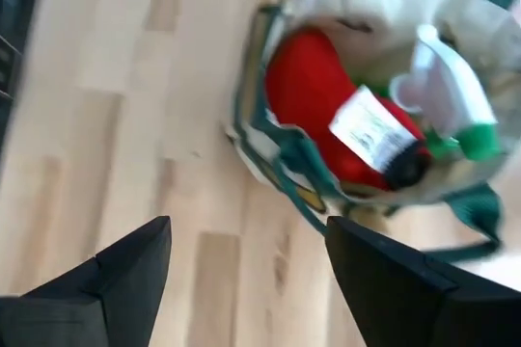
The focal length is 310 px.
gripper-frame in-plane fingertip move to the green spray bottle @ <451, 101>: right 10.9cm and up 3.4cm
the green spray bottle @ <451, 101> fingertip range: 13.5cm
